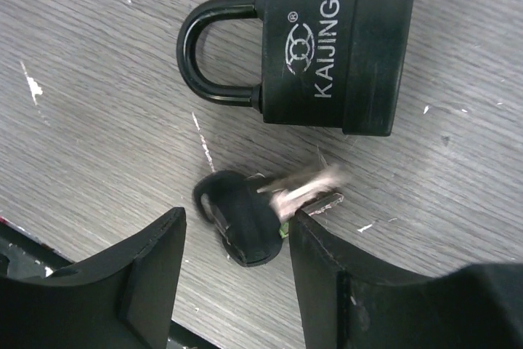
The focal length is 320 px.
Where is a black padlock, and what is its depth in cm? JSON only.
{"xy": [334, 40], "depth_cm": 10.3}
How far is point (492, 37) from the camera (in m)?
0.11
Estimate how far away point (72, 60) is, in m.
0.16
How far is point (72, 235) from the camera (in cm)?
20.0
